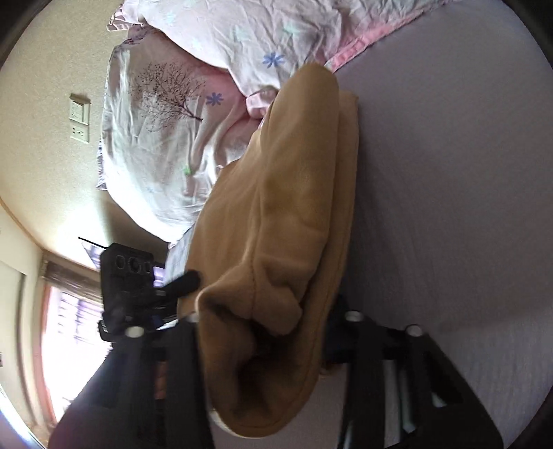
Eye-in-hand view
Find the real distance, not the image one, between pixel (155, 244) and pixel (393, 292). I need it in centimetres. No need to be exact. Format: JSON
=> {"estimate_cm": 107}
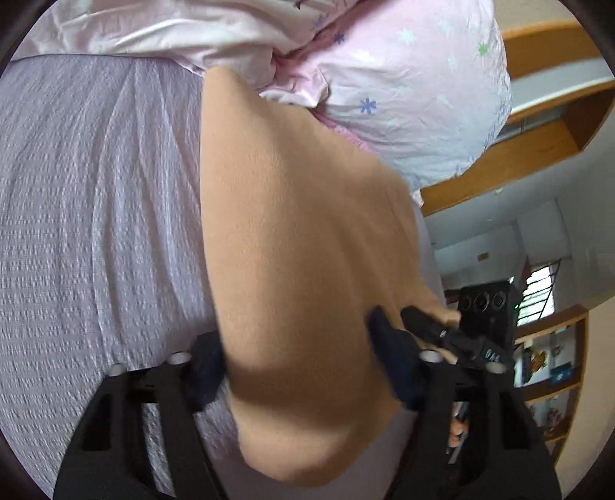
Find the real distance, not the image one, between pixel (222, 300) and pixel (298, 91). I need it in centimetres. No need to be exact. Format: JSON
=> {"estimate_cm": 22}
